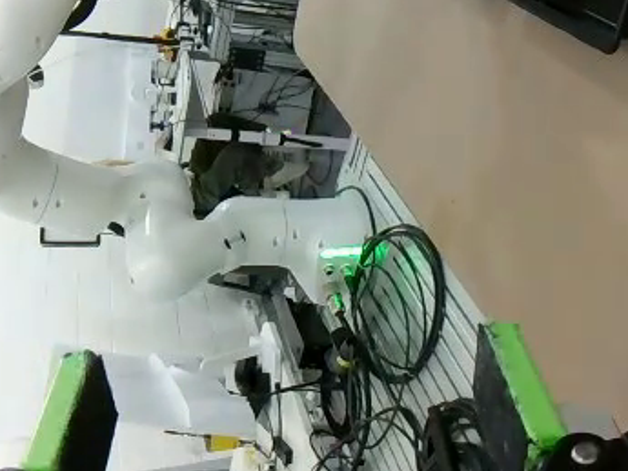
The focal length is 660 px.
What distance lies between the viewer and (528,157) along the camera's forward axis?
49.0 centimetres

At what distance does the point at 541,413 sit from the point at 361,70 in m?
0.726

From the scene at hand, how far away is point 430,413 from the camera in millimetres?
817

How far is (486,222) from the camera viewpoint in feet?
1.782

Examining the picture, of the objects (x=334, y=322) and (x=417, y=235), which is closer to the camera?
(x=417, y=235)

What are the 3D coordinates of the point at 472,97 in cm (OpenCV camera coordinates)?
(14.1, -12.1, 56.6)

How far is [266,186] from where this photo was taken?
126.51 inches

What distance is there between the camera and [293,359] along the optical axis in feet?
4.163

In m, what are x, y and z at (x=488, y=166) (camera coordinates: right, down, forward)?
(0.147, -0.057, 0.541)

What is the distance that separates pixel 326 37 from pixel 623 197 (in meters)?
0.612

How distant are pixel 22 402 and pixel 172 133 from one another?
4.551 feet

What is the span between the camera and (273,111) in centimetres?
322.9

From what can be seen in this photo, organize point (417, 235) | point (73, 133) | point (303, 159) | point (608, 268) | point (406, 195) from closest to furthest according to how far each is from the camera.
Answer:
point (608, 268) → point (406, 195) → point (417, 235) → point (73, 133) → point (303, 159)

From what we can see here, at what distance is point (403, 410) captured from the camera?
0.945m

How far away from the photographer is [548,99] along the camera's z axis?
1.525ft

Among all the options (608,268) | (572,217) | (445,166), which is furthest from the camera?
(445,166)

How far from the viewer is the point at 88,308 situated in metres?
3.316

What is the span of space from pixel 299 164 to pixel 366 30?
97.13 inches

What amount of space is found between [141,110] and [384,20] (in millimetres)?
2104

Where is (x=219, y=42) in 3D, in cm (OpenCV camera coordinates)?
(-37.4, -75.3, 250.1)

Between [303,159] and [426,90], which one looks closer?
[426,90]

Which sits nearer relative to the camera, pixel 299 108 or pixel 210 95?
pixel 210 95

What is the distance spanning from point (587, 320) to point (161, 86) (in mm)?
2464
